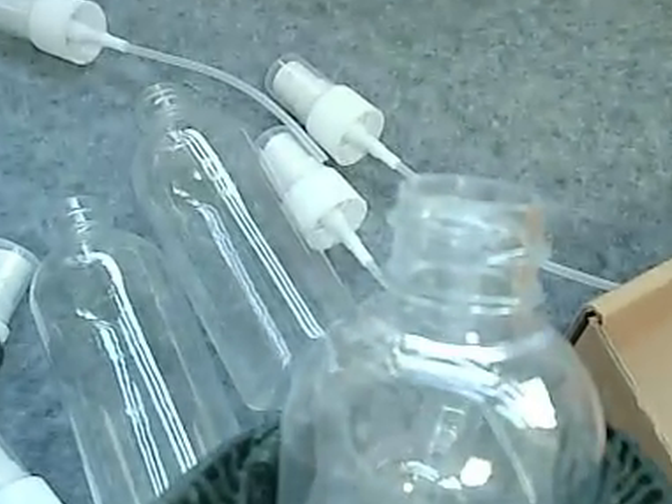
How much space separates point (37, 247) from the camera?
276 millimetres

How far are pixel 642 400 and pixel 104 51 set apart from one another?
23.2cm

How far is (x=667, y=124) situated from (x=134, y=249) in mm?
194

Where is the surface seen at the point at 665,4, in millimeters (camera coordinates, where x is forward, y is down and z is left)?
(312, -99, -131)

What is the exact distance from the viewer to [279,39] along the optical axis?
0.313 meters

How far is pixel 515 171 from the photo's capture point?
0.919 ft

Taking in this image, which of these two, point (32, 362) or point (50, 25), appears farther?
point (50, 25)

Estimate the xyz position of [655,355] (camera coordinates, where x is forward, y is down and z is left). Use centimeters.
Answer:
(24.4, 3.3, -10.1)

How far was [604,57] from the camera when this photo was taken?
0.989 feet

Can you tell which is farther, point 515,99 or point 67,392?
point 515,99

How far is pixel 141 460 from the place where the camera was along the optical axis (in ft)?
0.790

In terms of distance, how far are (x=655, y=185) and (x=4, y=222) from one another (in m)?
0.224

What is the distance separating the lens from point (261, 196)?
0.281m

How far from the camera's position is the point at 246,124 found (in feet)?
0.969

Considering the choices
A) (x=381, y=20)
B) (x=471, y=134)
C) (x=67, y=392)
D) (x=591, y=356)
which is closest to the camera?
(x=591, y=356)

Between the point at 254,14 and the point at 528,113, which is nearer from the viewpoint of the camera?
the point at 528,113

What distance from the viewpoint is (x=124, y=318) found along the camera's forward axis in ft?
0.861

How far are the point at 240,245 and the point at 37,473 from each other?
9.2 cm

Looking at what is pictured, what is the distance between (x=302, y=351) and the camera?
0.253 meters

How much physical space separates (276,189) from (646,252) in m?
0.129

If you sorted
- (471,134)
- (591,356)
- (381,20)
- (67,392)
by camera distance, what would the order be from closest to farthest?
(591,356) < (67,392) < (471,134) < (381,20)

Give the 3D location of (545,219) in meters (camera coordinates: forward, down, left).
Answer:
(0.271, -0.011, -0.073)

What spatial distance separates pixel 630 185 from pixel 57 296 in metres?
0.198
